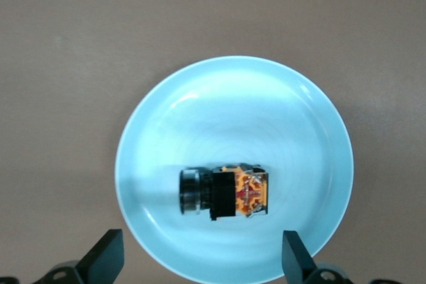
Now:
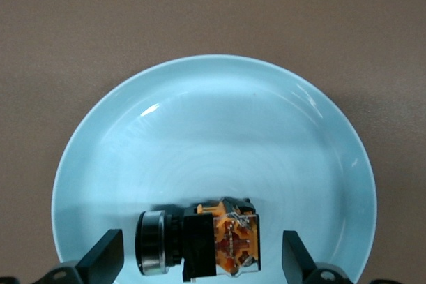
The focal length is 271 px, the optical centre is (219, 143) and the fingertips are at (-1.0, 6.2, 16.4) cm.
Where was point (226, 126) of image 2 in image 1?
[245, 110]
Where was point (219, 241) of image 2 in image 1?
[238, 191]
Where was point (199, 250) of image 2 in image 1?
[223, 198]
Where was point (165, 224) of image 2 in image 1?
[200, 179]
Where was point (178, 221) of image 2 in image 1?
[208, 177]
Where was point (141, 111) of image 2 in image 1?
[182, 95]
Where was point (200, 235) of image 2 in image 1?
[224, 187]
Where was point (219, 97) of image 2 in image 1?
[241, 88]
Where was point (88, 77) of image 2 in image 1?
[143, 68]
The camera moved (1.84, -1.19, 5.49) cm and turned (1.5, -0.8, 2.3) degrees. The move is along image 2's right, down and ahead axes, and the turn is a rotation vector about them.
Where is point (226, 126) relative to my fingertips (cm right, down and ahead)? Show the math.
Match in image 1: (245, 110)
Lens distortion: small
With the camera's turn undone = (245, 110) rotated by (-1.5, 0.8, -2.3) degrees = (248, 116)
Disparity in x = 248 - 226 = 22 px
Pixels from centre = 248 - 219 = 29 px
Depth = (focal length * move right - pixels from centre * move ahead) / disparity = (271 * 1.84 - 29 * 5.49) / 22 = (498.64 - 159.21) / 22 = 339.43 / 22 = 15.4 cm
Right of the camera = (x - centre x) * depth / focal length = (226 - 219) * 15.4 / 271 = 0.4 cm
Down from the camera = (y - centre y) * depth / focal length = (126 - 143) * 15.4 / 271 = -1.0 cm
Offset = (right, down, depth) - fingertips = (0.4, -1.0, 15.4) - (-1.0, 6.2, 16.4) = (1.4, -7.2, -1.0) cm
Between the fingers? no
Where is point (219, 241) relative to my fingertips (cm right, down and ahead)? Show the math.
Match in image 1: (238, 191)
Lens distortion: small
With the camera's turn undone = (238, 191) rotated by (-1.5, 0.8, -2.3) degrees = (244, 198)
Disparity in y = 198 - 241 = -43 px
Pixels from centre = 198 - 143 = 55 px
Depth = (focal length * move down - pixels from centre * move ahead) / disparity = (271 * (-1.19) - 55 * 5.49) / (-43) = (-322.49 - 301.95) / (-43) = -624.44 / (-43) = 14.5 cm
Right of the camera = (x - centre x) * depth / focal length = (219 - 219) * 14.5 / 271 = 0.0 cm
Down from the camera = (y - centre y) * depth / focal length = (241 - 143) * 14.5 / 271 = 5.2 cm
Offset = (right, down, depth) - fingertips = (0.0, 5.2, 14.5) - (-1.0, 6.2, 16.4) = (1.0, -1.0, -1.9) cm
Between the fingers? maybe
